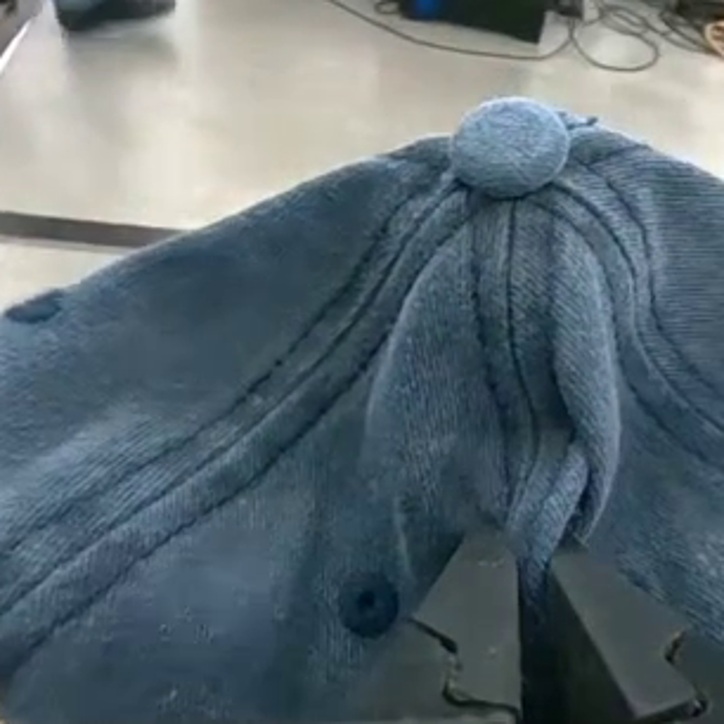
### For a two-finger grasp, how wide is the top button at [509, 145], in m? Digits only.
0.02

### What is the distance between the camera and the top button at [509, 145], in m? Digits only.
0.12

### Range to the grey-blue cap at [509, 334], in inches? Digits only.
4

